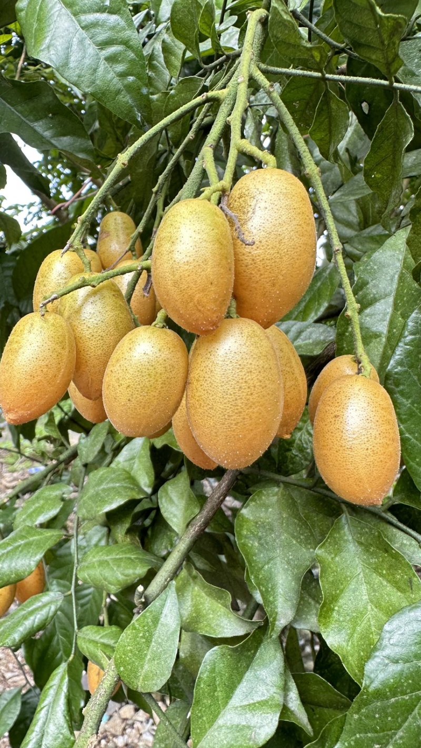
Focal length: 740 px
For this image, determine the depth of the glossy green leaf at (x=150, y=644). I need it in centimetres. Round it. 18
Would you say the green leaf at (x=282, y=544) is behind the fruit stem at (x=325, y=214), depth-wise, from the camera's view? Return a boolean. True
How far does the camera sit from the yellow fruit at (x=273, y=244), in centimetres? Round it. 14
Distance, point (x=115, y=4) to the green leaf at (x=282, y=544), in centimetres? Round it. 14
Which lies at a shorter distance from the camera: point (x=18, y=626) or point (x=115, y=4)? point (x=115, y=4)
